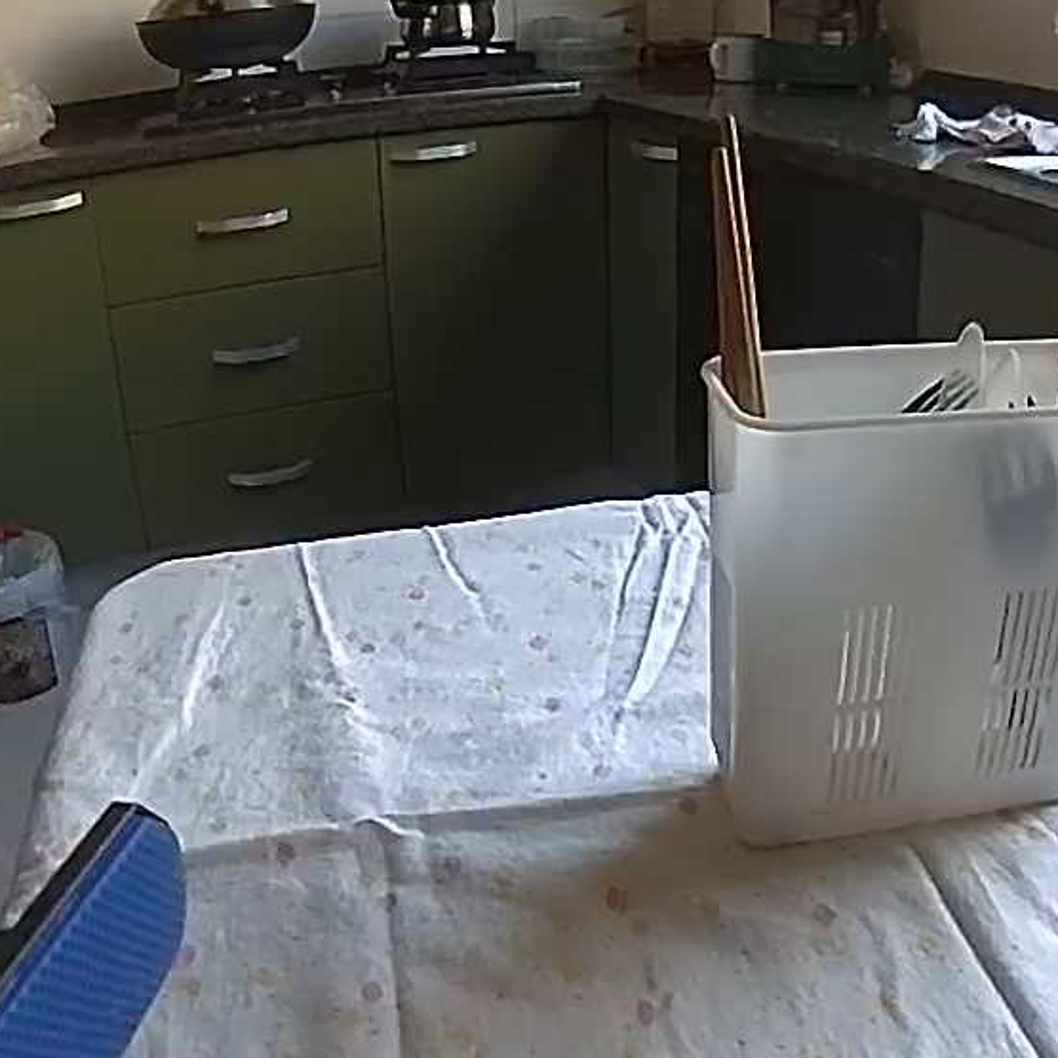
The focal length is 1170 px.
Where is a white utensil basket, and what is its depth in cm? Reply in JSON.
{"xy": [921, 581], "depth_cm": 34.8}
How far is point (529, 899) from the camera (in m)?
0.367
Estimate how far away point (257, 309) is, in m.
1.837
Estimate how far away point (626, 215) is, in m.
1.954
